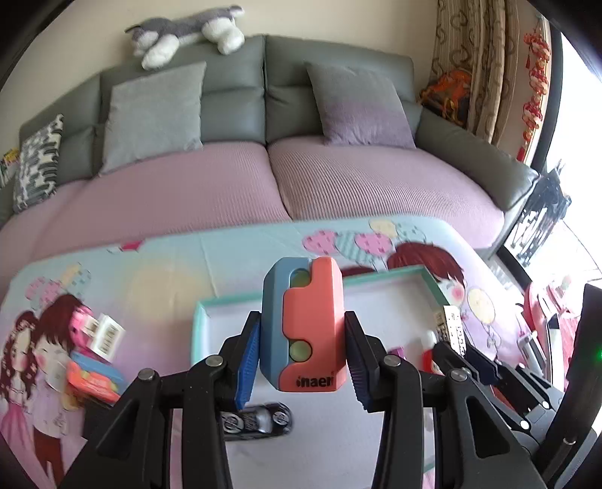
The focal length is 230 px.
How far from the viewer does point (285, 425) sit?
0.536ft

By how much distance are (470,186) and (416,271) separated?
609 mm

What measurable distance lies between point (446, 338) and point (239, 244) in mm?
298

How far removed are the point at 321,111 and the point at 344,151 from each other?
202 mm

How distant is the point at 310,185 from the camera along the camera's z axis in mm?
510

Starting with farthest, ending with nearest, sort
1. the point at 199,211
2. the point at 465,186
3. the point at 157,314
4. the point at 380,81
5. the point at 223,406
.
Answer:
the point at 380,81, the point at 465,186, the point at 199,211, the point at 157,314, the point at 223,406

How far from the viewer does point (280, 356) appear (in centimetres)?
9.9

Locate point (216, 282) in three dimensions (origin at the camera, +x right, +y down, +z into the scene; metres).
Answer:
(-0.109, 0.031, 0.288)

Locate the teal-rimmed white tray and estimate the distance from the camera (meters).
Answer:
[199, 320], 0.221 meters

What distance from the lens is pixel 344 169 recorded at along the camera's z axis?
55.3cm

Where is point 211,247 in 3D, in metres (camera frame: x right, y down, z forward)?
(-0.135, -0.018, 0.335)

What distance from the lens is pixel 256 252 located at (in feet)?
1.089

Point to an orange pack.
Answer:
(94,380)

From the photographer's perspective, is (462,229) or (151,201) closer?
(151,201)

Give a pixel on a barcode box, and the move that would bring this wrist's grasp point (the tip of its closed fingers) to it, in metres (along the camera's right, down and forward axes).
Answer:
(107, 335), offset (-0.231, 0.057, 0.065)

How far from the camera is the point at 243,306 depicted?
0.251m

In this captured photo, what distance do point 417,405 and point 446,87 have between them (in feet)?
5.003

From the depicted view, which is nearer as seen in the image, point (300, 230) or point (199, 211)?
point (300, 230)

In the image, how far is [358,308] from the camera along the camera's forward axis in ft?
0.889

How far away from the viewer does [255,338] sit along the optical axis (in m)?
0.100
